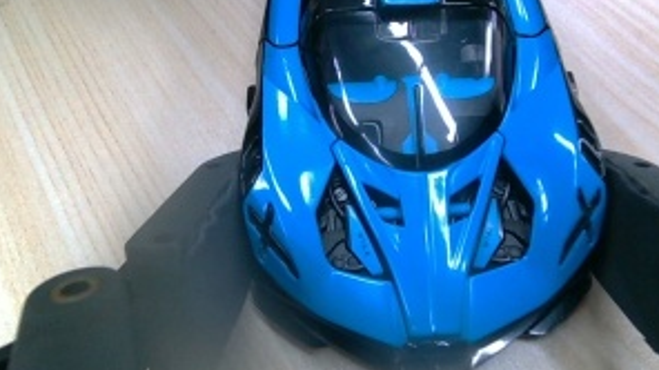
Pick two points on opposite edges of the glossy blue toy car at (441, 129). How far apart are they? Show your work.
Real span ~ 5.8 cm
Edges: (248, 129), (591, 129)
Span in the image = 591 - 248 = 343 px
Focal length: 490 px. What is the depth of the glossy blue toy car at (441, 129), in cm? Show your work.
Depth = focal length * real span / span in the image = 490 * 5.8 / 343 = 8.3 cm
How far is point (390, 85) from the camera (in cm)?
8.3
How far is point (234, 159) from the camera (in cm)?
8.6
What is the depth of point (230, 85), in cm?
12.8
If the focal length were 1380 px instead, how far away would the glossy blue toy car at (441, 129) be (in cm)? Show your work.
Depth = focal length * real span / span in the image = 1380 * 5.8 / 343 = 23.3 cm
